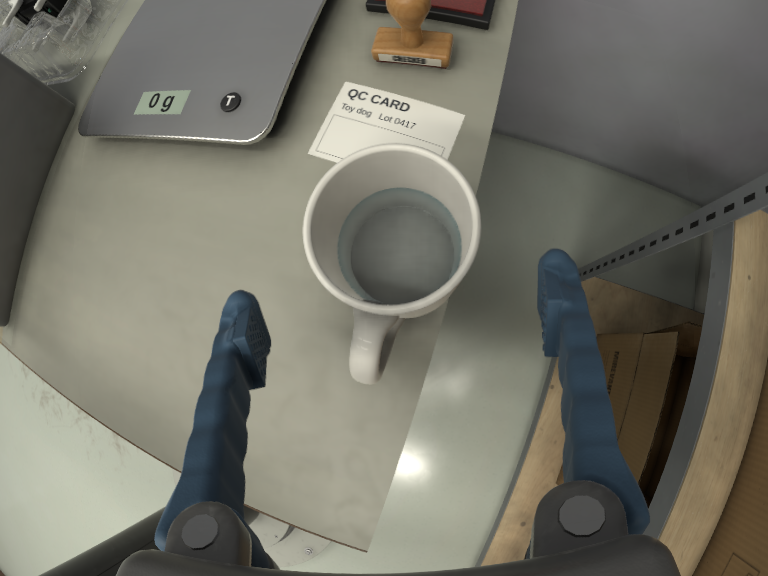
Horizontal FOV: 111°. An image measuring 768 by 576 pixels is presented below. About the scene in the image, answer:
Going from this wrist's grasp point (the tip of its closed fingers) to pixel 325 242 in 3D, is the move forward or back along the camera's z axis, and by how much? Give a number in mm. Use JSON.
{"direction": "forward", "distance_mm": 23}

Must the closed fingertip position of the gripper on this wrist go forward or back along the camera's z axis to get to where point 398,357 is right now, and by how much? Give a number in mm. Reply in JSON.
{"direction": "forward", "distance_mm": 83}

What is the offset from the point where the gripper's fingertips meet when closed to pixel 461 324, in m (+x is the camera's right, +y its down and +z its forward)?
(0.191, 0.087, 0.815)

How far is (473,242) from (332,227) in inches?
3.15

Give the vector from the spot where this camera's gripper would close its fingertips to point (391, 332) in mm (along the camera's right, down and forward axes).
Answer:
(-2, 21, 61)

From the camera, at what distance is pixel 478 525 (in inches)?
36.24

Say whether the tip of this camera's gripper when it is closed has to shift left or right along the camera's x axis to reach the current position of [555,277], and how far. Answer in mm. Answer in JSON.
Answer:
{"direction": "right", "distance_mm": 61}

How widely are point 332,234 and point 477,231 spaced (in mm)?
82

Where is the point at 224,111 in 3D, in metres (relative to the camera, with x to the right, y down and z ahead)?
(-0.124, -0.137, 0.269)

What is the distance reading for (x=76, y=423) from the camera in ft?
3.629

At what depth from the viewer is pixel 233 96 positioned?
0.268 m

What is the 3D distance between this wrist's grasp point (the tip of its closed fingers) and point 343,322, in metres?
0.098

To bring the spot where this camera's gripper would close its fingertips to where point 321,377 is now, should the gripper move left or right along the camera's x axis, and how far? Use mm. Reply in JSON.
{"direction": "left", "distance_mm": 49}

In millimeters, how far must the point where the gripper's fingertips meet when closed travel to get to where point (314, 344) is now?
111

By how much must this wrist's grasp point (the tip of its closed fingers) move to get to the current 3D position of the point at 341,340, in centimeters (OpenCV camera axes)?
(-3.5, 3.0, 8.9)

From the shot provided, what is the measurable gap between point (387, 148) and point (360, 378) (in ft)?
0.361

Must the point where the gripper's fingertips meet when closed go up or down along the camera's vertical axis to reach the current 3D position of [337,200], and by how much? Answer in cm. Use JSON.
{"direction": "up", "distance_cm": 5.0}

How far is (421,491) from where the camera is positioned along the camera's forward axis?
37.47 inches

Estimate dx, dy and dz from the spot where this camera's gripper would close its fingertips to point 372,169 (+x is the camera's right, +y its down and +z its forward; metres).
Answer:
(-0.012, -0.065, 0.018)

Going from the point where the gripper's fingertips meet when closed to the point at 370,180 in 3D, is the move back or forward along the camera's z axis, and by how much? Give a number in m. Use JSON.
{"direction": "forward", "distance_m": 0.030}
